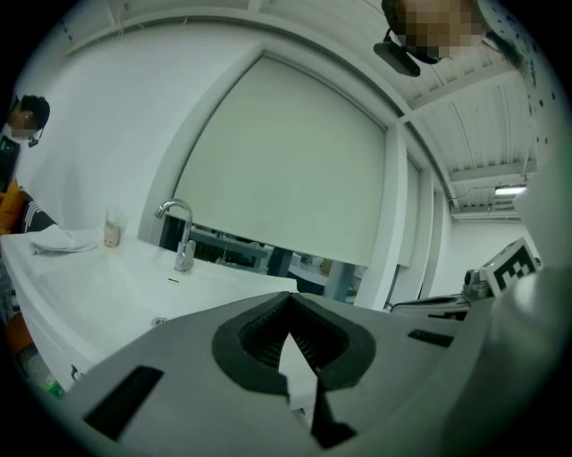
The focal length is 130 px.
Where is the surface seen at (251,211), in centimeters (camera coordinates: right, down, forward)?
(-18.9, -8.0, 72.7)

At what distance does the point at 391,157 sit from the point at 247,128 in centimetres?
130.4

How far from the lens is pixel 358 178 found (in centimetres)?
95.7

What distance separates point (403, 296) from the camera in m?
1.266

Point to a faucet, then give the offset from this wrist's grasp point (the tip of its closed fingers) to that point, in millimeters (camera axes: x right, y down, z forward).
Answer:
[184, 256], offset (-359, 52, 289)

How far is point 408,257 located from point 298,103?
6.522ft

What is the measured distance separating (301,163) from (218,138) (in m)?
0.519

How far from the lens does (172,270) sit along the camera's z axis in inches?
15.58

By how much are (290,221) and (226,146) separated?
1.887 ft

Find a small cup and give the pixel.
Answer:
(111,234)

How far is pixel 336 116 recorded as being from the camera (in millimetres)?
880

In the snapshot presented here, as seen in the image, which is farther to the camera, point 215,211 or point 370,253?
point 370,253

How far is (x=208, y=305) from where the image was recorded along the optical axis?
0.365 m

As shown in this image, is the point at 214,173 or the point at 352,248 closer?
the point at 214,173

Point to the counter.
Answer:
(106, 286)

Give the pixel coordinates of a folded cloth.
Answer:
[63,240]

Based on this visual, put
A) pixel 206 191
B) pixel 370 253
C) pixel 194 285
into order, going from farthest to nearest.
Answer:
1. pixel 370 253
2. pixel 206 191
3. pixel 194 285

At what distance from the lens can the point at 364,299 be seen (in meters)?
0.939

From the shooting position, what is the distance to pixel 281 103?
29.06 inches

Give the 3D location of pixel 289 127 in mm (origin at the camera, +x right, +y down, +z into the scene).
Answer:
(22, -652, 765)

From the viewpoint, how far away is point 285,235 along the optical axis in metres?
0.794
